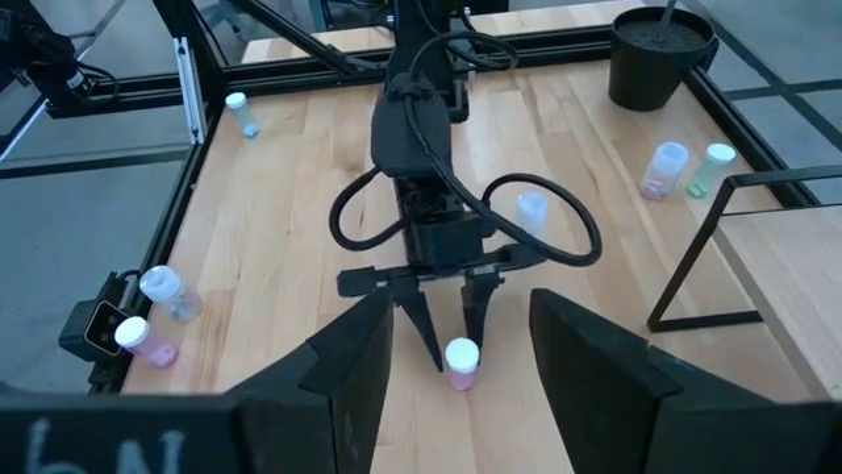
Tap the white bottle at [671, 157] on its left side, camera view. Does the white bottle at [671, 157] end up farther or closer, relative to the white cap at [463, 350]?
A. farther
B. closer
A

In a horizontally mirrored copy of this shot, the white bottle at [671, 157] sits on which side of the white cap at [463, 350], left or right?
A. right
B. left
B

